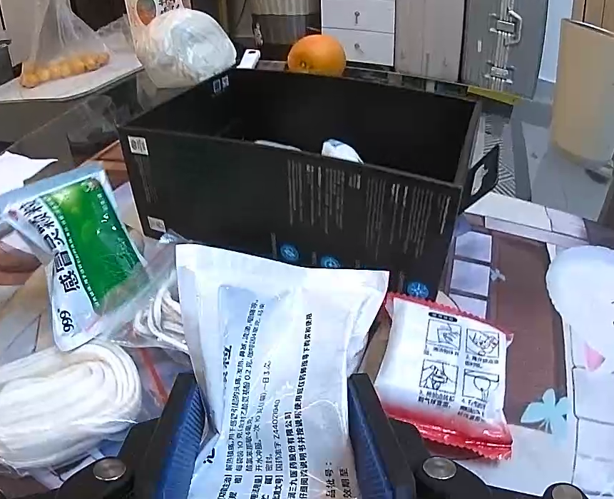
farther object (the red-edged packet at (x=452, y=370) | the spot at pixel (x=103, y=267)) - The spot at pixel (x=103, y=267)
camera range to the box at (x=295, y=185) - 19.0 cm
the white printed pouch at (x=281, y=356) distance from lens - 11.5 cm
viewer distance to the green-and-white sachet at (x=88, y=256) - 17.7 cm
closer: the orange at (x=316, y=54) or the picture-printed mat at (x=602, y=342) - The picture-printed mat
